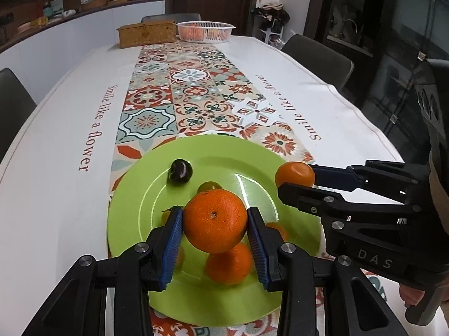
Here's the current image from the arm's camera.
(1) depth from camera for the dark fruit at (180,170)
Use centimetres. No need to be exact.
Solution: Roughly 21cm from the viewpoint.
(2) Between the green plate and the wicker box, which is nearer the lens?
Solution: Pretty sure it's the green plate.
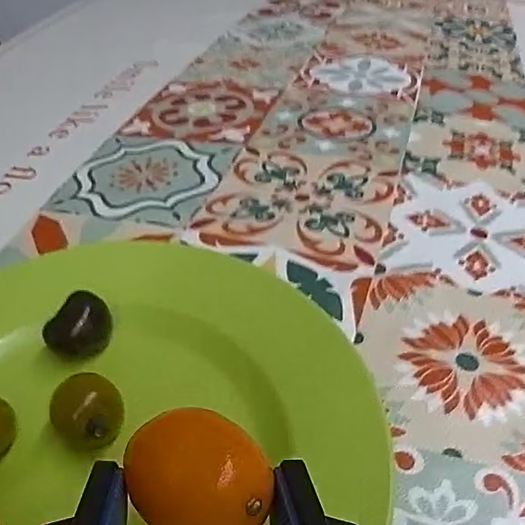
(3) depth from camera for the dark small fruit at (81,328)
Use centimetres. No need to be exact.
Solution: Roughly 22cm from the viewpoint.
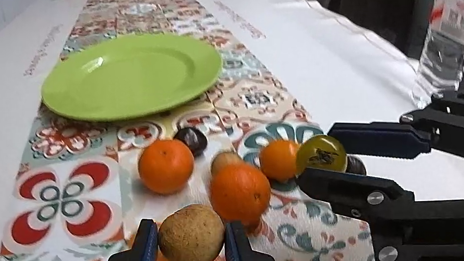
(4) depth from camera for the small orange at (165,165)
Use centimetres. No need to be exact.
Solution: Roughly 21cm from the viewpoint.
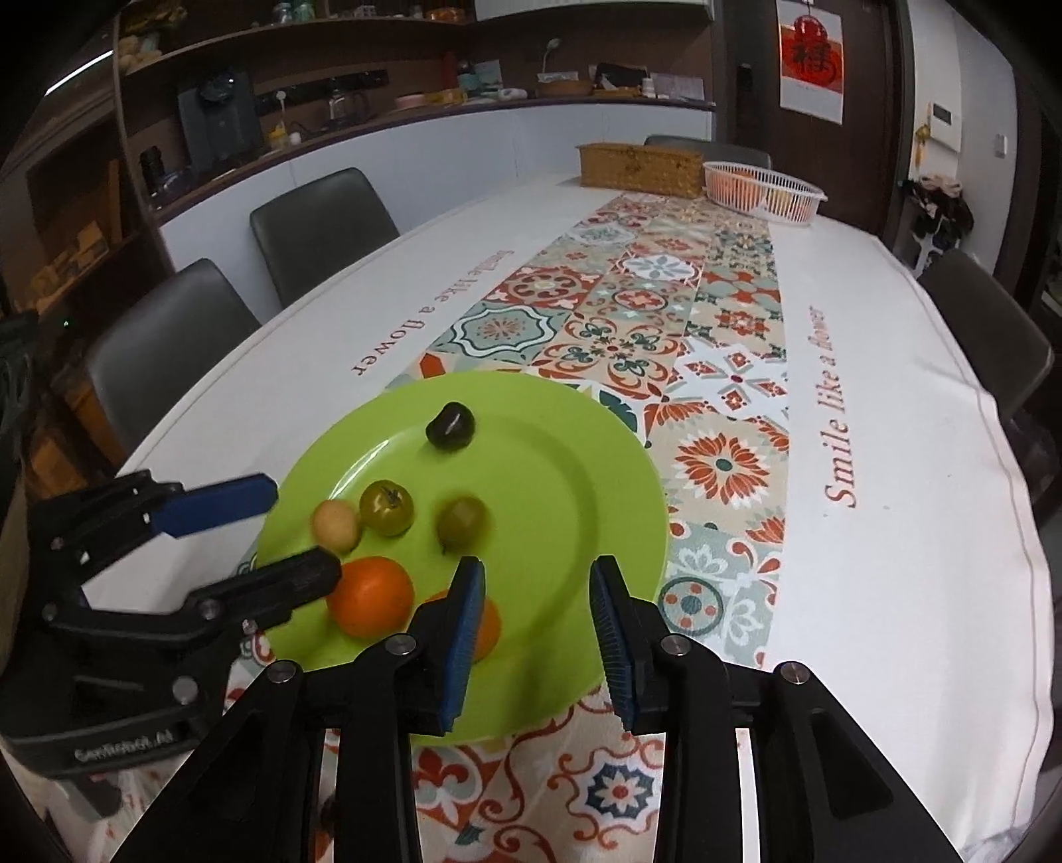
(5) depth from camera for the dark small fruit at (451,429)
Use centimetres. No need to be exact.
Solution: Roughly 23cm from the viewpoint.
